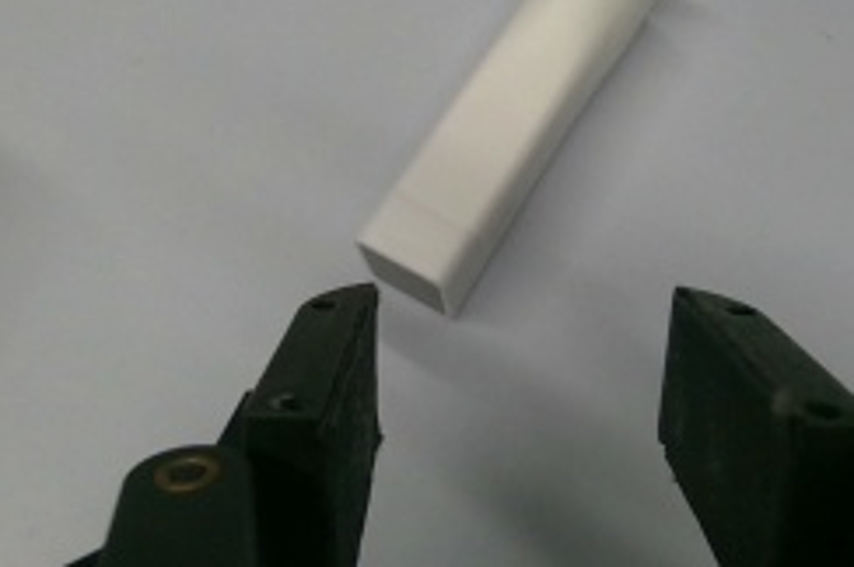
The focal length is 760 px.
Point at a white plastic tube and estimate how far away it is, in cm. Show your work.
Position in the image: (435, 229)
Endpoints: (476, 73), (564, 131)
Apparent span = sqrt((564 - 476)^2 + (131 - 73)^2) = 105 px
Physical span: about 2.0 cm
Depth = focal length * physical span / apparent span = 760 * 2.0 / 105 = 14.5 cm
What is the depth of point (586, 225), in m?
0.16
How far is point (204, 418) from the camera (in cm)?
14.7
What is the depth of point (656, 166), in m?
0.16
